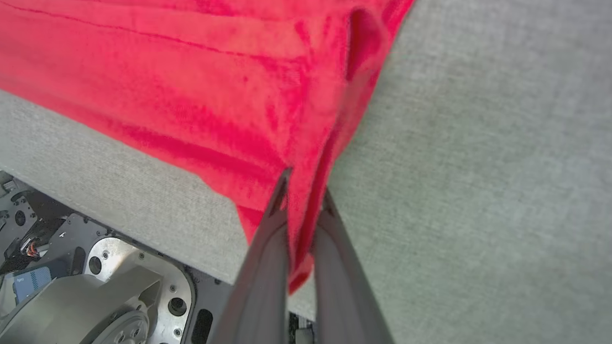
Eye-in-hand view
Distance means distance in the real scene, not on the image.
**How far do you reckon the spot at [454, 37] is from the spot at [523, 289]?**
4.0 inches

**which one closer to camera, the spot at [185, 300] or the spot at [566, 301]?**
the spot at [566, 301]

**Tell me the distance from the camera to the spot at [148, 257].**
15.1 inches

**For the log: distance between the spot at [515, 313] and the spot at [148, 257]?**
16.4 inches

**What distance separates the spot at [454, 37] from the camera?**
3.7 inches

**Guess how far the spot at [515, 313] is from the lens.**
4.4 inches

**how far is the spot at [42, 19] from the spot at [185, 300] in real life**
14.4 inches

